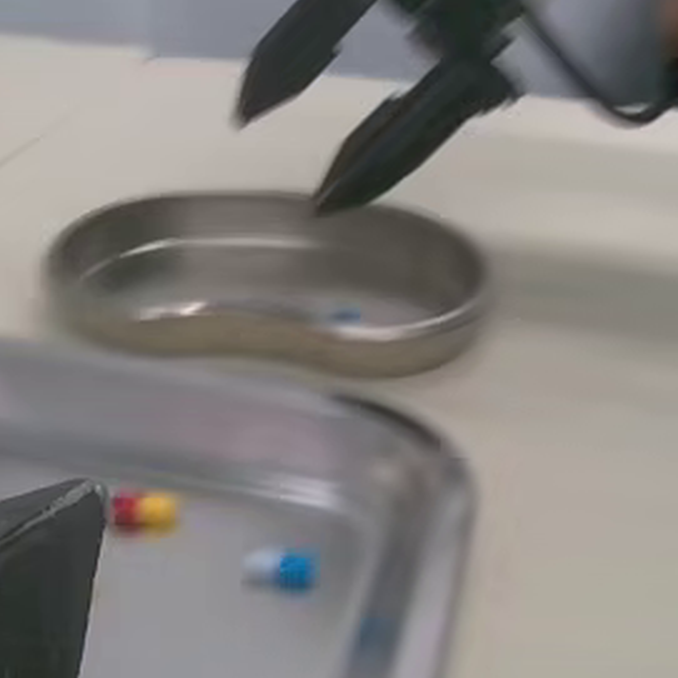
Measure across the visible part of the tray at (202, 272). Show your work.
Real size ~ 16.6 cm
Edge pixels: (49, 256), (487, 303)
Size in pixels = sqrt((487 - 49)**2 + (303 - 256)**2) = 441 px
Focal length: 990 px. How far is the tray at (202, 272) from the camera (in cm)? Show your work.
Distance from the camera = focal length * real size / size in pixels = 990 * 16.6 / 441 = 37.3 cm
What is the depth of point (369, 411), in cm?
30.6
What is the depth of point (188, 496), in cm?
30.2
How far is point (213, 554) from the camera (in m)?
0.282
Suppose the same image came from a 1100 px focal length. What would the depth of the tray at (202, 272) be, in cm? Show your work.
Distance from the camera = focal length * real size / size in pixels = 1100 * 16.6 / 441 = 41.4 cm
